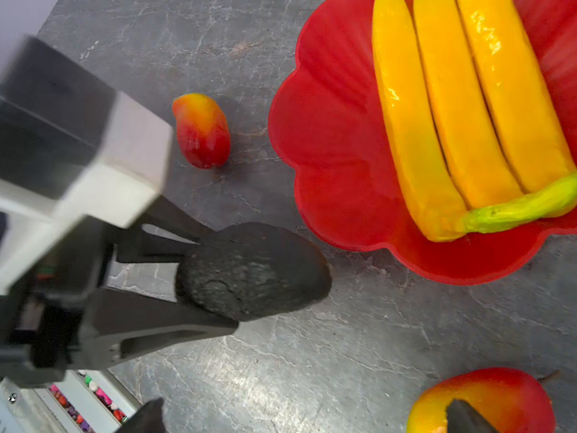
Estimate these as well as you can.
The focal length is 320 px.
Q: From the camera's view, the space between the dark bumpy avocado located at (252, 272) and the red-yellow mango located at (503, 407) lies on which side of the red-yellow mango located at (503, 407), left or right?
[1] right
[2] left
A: 2
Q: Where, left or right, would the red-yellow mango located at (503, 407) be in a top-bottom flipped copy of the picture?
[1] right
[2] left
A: 1
